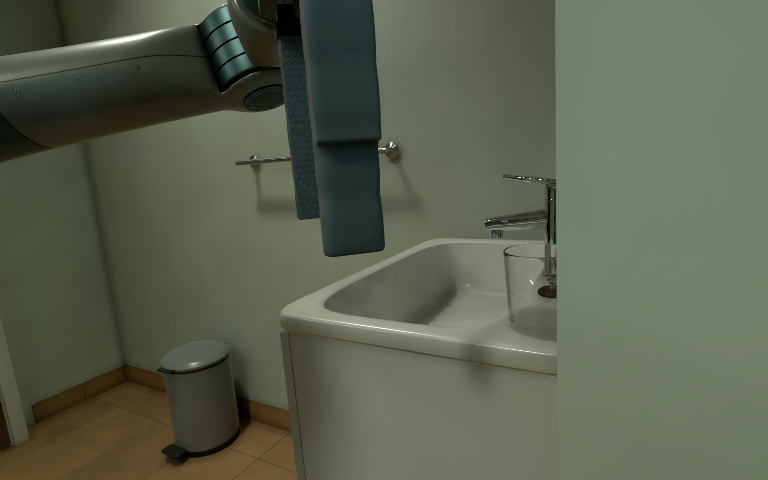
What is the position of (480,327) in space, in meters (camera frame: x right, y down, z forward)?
(0.116, 0.106, 0.539)

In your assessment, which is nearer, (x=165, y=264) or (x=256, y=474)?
(x=256, y=474)

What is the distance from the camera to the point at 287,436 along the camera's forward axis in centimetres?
177.0

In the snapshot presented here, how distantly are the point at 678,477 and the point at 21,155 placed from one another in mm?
585

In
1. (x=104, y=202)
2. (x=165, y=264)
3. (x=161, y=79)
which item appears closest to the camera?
(x=161, y=79)

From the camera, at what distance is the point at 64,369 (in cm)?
210.7

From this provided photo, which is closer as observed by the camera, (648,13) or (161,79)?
(648,13)

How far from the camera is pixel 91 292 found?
2202mm

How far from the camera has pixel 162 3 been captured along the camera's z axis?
1.712 m

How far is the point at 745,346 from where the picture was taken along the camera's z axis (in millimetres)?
168

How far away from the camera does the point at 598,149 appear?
0.590ft

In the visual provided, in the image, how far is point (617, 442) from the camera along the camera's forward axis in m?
0.198

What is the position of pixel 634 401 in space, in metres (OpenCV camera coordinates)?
(0.107, 0.069, 0.191)

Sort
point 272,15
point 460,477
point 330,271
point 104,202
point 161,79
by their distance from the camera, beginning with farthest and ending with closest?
1. point 104,202
2. point 330,271
3. point 460,477
4. point 161,79
5. point 272,15

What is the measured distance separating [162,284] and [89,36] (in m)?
1.145

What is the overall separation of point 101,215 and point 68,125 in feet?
6.797

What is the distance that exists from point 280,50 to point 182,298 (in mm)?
1943

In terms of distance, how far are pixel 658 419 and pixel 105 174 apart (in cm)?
243.9

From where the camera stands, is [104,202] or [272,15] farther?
[104,202]

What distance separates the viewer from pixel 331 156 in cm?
16.9

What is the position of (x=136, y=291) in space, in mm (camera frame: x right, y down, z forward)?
(-1206, 251, 2178)

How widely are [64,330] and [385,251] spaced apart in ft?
5.575

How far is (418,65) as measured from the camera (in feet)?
4.107
